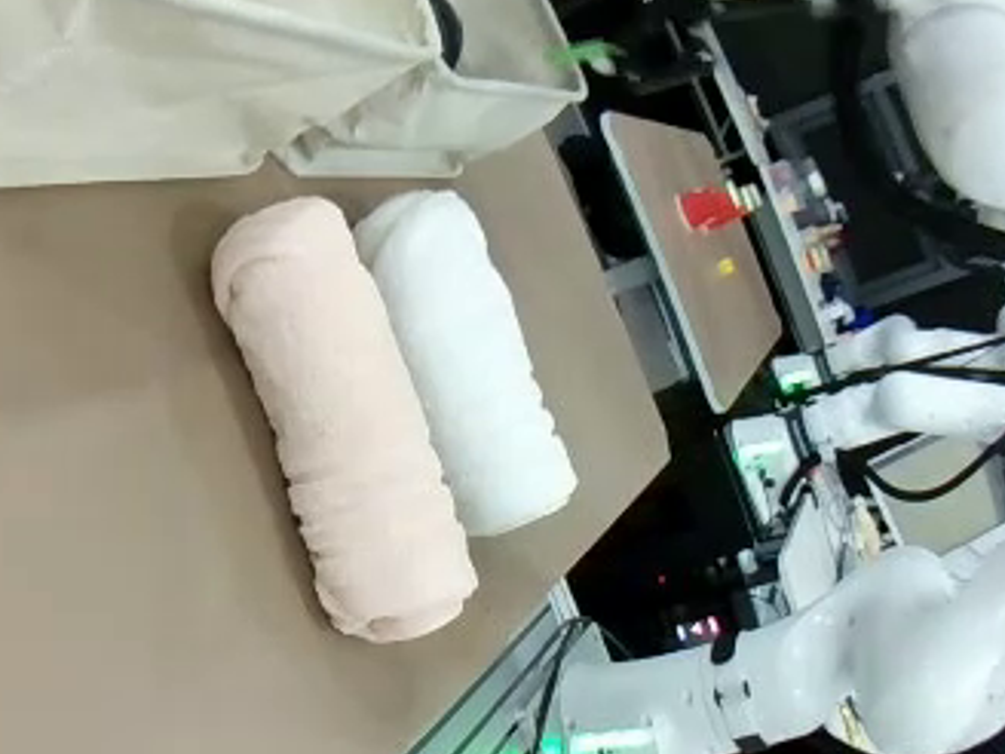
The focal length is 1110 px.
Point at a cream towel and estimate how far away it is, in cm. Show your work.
Pixel: (295, 295)
Edges: (268, 211), (416, 636)
Span in the image = √((416 - 268)² + (636 - 211)²) = 450 px
Real span ≈ 21.4 cm
Distance = focal length · real span / span in the image = 1110 · 21.4 / 450 = 52.8 cm
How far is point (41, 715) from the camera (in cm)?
37.8
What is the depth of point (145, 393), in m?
0.477
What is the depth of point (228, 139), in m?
0.546
